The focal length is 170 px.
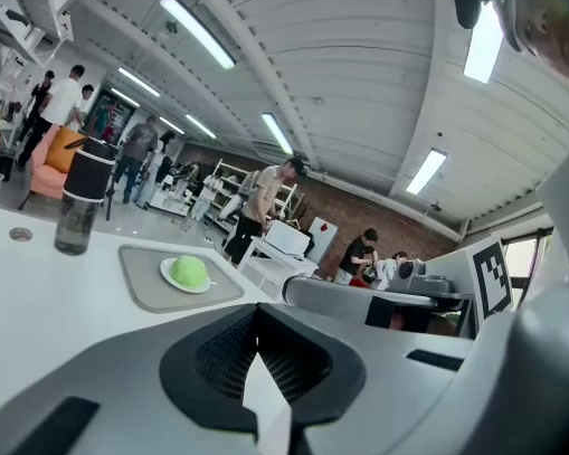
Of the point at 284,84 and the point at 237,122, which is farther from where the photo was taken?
the point at 237,122

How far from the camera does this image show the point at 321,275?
149.29 inches

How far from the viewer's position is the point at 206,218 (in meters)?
4.539

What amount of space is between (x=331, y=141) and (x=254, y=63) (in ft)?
6.539

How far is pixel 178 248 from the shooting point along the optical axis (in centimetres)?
55.9

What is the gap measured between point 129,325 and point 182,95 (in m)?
5.294

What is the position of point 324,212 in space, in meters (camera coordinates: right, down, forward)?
(0.973, -0.344, 4.087)

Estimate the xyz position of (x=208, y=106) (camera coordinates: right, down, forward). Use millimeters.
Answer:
(-1882, -3158, 3492)

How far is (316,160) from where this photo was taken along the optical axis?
4028 millimetres

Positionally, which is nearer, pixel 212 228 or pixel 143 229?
pixel 143 229

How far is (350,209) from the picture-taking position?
3.926m

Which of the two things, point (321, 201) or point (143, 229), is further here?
point (321, 201)

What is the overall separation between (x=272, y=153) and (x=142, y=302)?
14.989 feet

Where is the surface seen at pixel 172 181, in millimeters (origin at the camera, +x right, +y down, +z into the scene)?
(-2485, -1027, 3198)

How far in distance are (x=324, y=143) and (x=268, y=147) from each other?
1.678 meters

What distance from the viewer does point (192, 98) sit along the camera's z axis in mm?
3274

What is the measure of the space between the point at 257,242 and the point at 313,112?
7.662 ft

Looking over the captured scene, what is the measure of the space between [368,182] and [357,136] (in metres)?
1.624

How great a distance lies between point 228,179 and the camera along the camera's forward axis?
457.1 centimetres

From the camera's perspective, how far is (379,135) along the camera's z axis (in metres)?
2.294

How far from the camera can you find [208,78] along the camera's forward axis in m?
2.395

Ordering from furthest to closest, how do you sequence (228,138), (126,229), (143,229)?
1. (228,138)
2. (143,229)
3. (126,229)

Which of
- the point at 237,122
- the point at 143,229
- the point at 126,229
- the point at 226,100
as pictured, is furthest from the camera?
the point at 237,122
